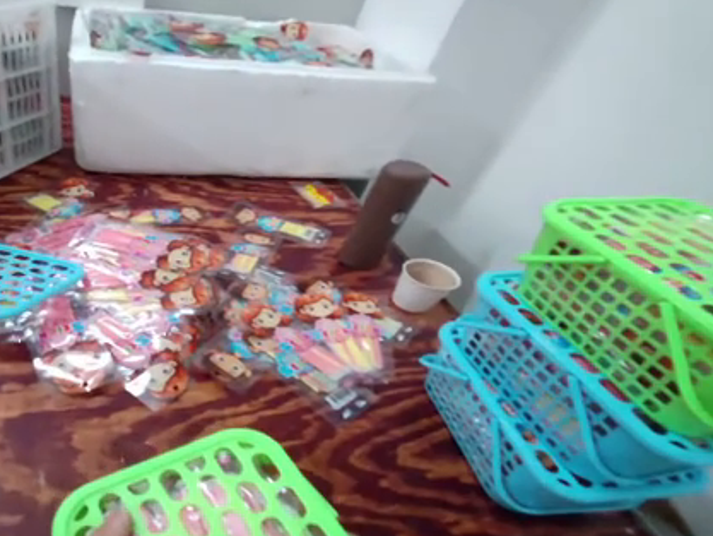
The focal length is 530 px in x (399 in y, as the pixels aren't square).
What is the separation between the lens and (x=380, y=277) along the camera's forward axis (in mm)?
764

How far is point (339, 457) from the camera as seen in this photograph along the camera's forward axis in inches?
19.68

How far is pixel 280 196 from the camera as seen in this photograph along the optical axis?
0.90 meters

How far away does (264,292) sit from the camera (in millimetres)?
644

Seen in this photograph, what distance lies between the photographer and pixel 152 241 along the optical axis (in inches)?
23.05

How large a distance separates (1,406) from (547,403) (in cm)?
44.9

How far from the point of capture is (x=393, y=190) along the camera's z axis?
2.211ft

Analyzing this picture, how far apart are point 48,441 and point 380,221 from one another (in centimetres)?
48.8

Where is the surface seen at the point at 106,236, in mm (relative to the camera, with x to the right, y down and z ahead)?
(-290, -49, 577)

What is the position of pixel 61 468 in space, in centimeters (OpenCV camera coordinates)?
(-23.5, 21.8, 39.7)

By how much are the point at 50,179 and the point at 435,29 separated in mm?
719

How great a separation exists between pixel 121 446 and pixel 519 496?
1.073ft

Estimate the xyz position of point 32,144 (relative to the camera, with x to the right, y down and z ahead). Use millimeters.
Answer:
(-512, -264, 750)

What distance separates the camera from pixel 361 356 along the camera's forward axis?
1.993ft

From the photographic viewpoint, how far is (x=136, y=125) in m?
0.73

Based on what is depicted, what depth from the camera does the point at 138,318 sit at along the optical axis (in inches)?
20.68
